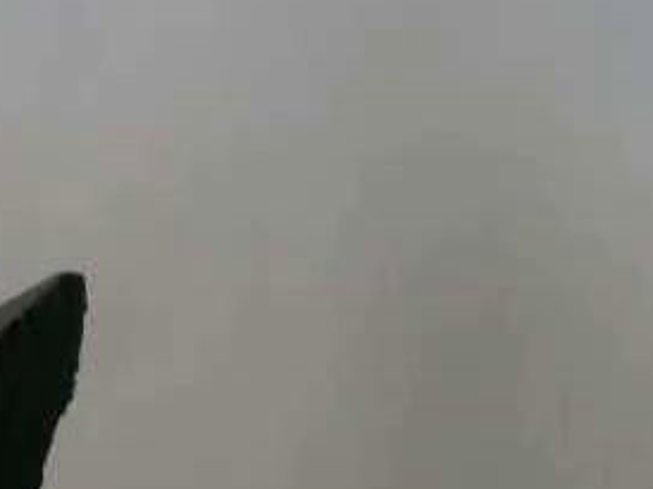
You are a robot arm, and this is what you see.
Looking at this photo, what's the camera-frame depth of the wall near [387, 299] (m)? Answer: Looks like 0.473 meters.
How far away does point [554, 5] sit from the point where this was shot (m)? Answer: Around 0.440 meters.
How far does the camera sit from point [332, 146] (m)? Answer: About 0.463 meters.
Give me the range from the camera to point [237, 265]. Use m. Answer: About 0.478 meters from the camera.
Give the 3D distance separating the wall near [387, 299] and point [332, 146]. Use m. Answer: Estimated: 0.077 meters.
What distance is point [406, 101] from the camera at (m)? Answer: Maybe 0.455 meters.
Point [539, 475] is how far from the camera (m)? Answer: Somewhere near 0.480 meters.
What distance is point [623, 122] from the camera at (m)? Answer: It's 0.445 meters away.
